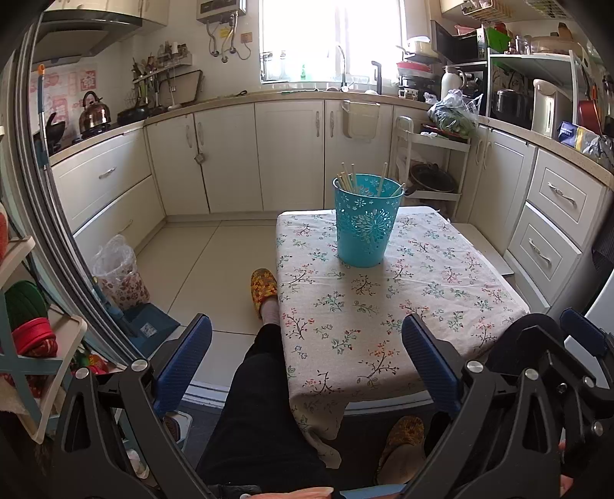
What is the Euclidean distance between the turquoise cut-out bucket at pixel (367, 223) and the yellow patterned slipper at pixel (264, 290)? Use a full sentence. Going straight from the turquoise cut-out bucket at pixel (367, 223) to the yellow patterned slipper at pixel (264, 290) covers 54.7 cm.
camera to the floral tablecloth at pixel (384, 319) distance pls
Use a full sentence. The distance from the camera to the floral tablecloth at pixel (384, 319) is 36.1 cm.
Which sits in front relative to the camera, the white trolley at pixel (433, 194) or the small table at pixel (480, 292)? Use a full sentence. From the camera's viewpoint, the closer of the white trolley at pixel (433, 194) and the small table at pixel (480, 292) is the small table.
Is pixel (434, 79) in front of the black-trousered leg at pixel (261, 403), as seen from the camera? no
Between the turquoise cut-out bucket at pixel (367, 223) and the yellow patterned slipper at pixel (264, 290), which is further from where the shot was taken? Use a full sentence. Between the yellow patterned slipper at pixel (264, 290) and the turquoise cut-out bucket at pixel (367, 223), the more distant from the lens is the yellow patterned slipper.
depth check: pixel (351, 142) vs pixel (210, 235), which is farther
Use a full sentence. Of pixel (351, 142) and pixel (210, 235), the camera is farther from pixel (210, 235).
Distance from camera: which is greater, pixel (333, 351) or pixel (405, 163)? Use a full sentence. Depth comparison of pixel (333, 351) and pixel (405, 163): the farther is pixel (405, 163).
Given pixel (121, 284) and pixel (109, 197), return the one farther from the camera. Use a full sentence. Measured from the camera, the farther of pixel (121, 284) and pixel (109, 197) is pixel (109, 197).
